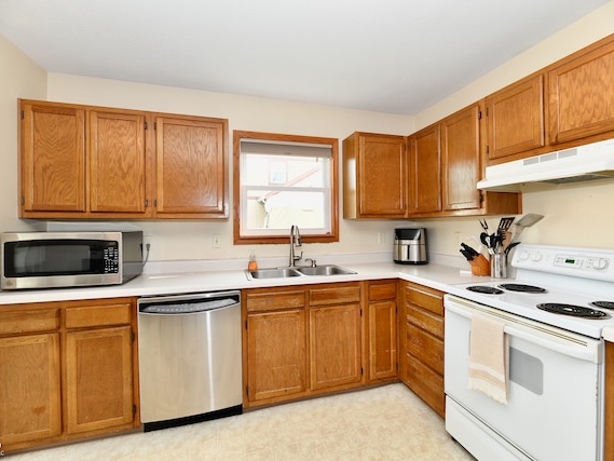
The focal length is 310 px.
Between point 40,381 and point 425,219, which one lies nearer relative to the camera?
point 40,381

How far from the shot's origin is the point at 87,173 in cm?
217

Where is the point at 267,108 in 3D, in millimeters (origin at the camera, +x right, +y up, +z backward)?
(-367, 1134, -2864)

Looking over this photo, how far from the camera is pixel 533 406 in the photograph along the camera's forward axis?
53.3 inches

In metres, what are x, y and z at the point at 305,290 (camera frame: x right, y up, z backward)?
(-0.01, -0.45, -2.28)

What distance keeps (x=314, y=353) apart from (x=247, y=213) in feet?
4.48

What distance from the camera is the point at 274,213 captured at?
295 cm

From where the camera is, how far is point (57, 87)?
7.97 feet

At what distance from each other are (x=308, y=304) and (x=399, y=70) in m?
1.91

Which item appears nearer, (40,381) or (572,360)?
(572,360)

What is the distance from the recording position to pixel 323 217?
308cm

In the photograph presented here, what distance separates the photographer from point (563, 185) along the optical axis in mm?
1852

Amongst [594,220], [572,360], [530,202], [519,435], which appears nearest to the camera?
[572,360]

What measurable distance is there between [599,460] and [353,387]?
1.51 m

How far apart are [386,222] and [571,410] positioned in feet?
7.13

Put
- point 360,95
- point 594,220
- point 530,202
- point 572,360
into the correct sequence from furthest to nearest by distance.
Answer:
point 360,95 → point 530,202 → point 594,220 → point 572,360

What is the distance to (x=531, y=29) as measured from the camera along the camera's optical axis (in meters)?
1.83

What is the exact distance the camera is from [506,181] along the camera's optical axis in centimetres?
174

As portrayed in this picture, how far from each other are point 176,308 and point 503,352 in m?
1.88

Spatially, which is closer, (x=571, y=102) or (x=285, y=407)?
(x=571, y=102)

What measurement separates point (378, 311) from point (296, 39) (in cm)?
203

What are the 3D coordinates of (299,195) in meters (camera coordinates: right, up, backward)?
(-0.07, 0.34, -3.02)

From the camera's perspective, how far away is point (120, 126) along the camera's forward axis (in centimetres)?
223
